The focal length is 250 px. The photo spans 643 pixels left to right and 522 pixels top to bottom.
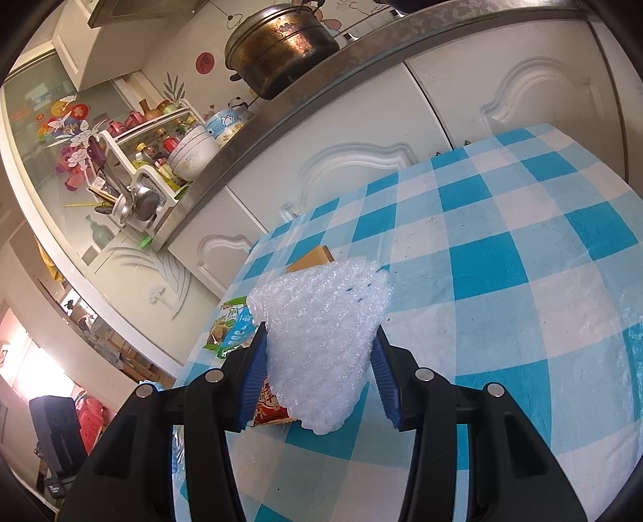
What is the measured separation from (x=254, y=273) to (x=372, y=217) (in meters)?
0.220

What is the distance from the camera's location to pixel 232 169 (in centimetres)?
43.0

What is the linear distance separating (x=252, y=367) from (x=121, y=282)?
0.825 m

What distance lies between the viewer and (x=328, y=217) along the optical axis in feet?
1.279

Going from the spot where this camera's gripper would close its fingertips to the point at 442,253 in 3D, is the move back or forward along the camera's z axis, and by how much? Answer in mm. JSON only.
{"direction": "forward", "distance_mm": 62}

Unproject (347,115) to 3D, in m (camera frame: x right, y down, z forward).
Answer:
(0.037, -0.229, 0.327)

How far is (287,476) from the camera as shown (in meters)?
0.121

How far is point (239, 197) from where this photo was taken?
49.0 centimetres

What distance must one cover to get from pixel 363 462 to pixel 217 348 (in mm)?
232

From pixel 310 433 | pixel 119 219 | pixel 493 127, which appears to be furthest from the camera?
pixel 119 219

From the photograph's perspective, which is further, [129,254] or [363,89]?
[129,254]

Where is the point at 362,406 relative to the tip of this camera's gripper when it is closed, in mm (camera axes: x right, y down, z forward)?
(24, 53, 9)

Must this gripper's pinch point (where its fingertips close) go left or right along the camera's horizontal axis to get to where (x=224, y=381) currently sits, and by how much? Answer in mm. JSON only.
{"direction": "left", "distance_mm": 34}

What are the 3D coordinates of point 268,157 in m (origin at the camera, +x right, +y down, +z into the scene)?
(-0.099, -0.195, 0.409)

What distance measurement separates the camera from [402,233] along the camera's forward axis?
0.244 metres

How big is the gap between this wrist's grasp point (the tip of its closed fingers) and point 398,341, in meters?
0.061

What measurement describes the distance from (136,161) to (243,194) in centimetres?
36.4

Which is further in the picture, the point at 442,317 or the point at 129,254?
the point at 129,254

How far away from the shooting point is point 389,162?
365mm

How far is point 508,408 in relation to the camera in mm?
51

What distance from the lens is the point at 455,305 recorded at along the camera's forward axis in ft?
0.491

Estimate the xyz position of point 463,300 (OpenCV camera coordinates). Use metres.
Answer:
(0.095, 0.024, 0.149)

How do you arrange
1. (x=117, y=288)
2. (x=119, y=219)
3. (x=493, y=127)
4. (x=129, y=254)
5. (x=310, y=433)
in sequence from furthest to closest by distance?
(x=129, y=254) > (x=117, y=288) > (x=119, y=219) > (x=493, y=127) > (x=310, y=433)

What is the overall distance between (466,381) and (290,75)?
0.590m

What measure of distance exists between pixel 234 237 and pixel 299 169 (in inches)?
10.35

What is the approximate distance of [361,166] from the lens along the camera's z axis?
0.383 meters

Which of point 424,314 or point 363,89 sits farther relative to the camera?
point 363,89
